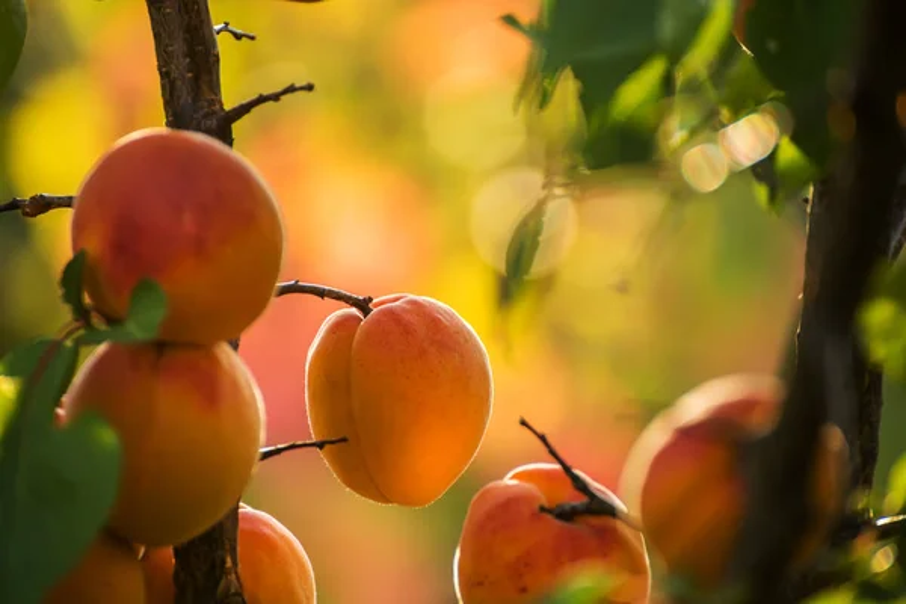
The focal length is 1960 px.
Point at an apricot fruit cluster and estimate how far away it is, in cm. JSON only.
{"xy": [189, 355], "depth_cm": 42.9}
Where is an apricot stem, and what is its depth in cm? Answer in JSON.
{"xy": [582, 488], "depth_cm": 46.6}
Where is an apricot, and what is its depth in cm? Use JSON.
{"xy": [711, 476], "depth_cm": 41.8}
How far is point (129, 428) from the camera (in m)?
0.414
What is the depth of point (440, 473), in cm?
51.8
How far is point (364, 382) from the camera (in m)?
0.514
